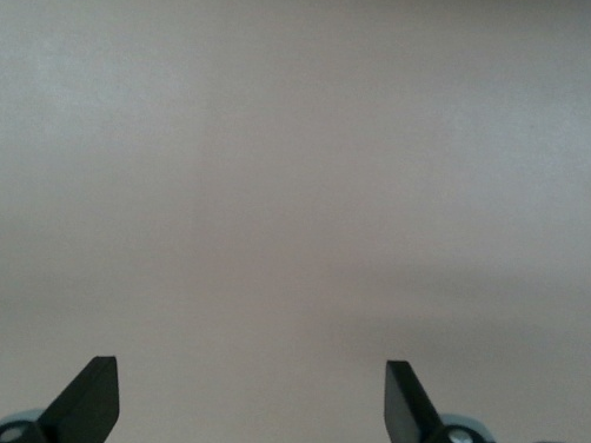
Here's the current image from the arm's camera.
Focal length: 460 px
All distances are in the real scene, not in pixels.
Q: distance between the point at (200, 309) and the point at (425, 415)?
46.2 cm
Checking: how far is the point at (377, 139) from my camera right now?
53.1 cm
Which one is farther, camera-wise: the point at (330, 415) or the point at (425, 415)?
The point at (330, 415)
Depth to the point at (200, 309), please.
55.1 cm
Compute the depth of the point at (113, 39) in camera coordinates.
50.4 cm
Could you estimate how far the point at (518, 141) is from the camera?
53.7 cm
